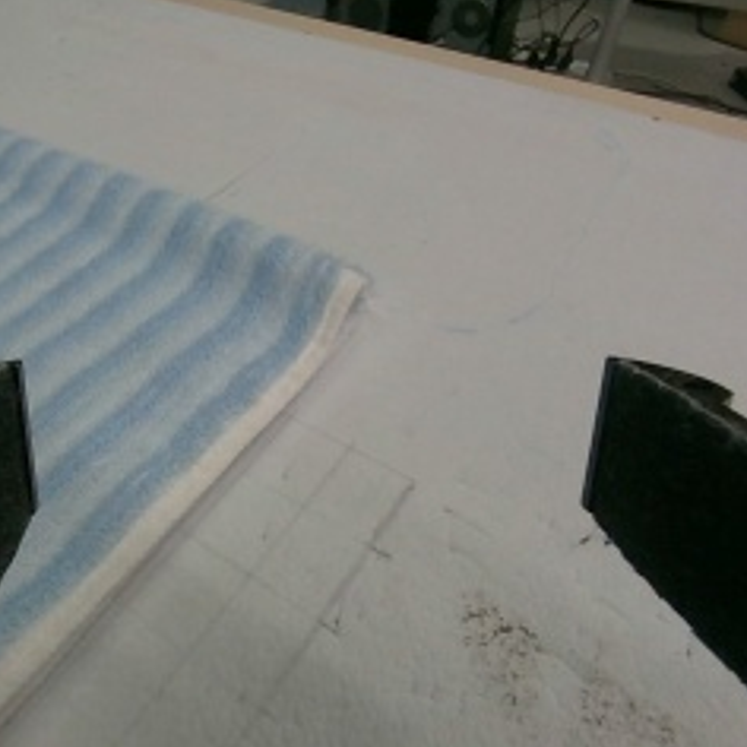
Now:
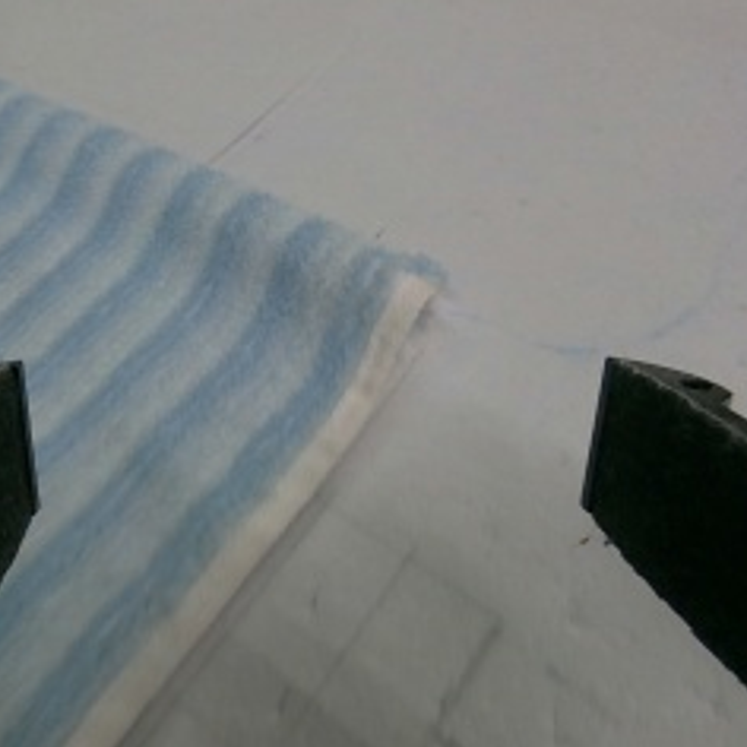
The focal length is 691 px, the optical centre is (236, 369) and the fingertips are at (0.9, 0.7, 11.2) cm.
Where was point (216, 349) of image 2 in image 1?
[214, 320]
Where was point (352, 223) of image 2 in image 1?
[308, 239]
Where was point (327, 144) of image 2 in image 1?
[290, 189]
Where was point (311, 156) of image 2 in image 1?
[279, 197]
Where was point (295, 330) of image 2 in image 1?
[271, 306]
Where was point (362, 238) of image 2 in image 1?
[316, 247]
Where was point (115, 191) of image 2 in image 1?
[133, 216]
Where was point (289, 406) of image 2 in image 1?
[266, 353]
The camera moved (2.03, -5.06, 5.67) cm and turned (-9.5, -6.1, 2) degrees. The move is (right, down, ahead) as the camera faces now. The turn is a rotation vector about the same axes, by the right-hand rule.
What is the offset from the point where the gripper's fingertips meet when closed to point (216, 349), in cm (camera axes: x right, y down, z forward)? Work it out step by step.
Same point in image 1: (214, 320)
Lens distortion: small
Without the rotation = (214, 320) rotated by (9.5, 6.1, -2) degrees = (284, 202)
Parallax in y = 202 − 349 = -147 px
Pixels from centre = 202 − 369 = -167 px
Depth = (focal length × move down − pixels from centre × move ahead) / parallax = (691 × (-5.06) − (-167) × 5.67) / (-147) = (-3496.46 − (-946.89)) / (-147) = -2549.57 / (-147) = 17.3 cm
Right of the camera = (x − centre x) × depth / focal length = (216 − 236) × 17.3 / 691 = -0.5 cm
Down from the camera = (y − centre y) × depth / focal length = (349 − 369) × 17.3 / 691 = -0.5 cm
From the fingertips = (right, down, depth) − fingertips = (-0.5, -0.5, 17.3) − (0.9, 0.7, 11.2) = (-1.4, -1.2, 6.1) cm
Between the fingers? no
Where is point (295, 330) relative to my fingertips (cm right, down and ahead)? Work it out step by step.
Same point in image 1: (271, 306)
Lens distortion: small
Without the rotation = (271, 306) rotated by (9.5, 6.1, -2) degrees = (343, 184)
Parallax in y = 184 − 330 = -146 px
Pixels from centre = 184 − 369 = -185 px
Depth = (focal length × move down − pixels from centre × move ahead) / parallax = (691 × (-5.06) − (-185) × 5.67) / (-146) = (-3496.46 − (-1048.95)) / (-146) = -2447.51 / (-146) = 16.8 cm
Right of the camera = (x − centre x) × depth / focal length = (295 − 236) × 16.8 / 691 = 1.4 cm
Down from the camera = (y − centre y) × depth / focal length = (330 − 369) × 16.8 / 691 = -0.9 cm
From the fingertips = (right, down, depth) − fingertips = (1.4, -0.9, 16.8) − (0.9, 0.7, 11.2) = (0.5, -1.6, 5.6) cm
Between the fingers? no
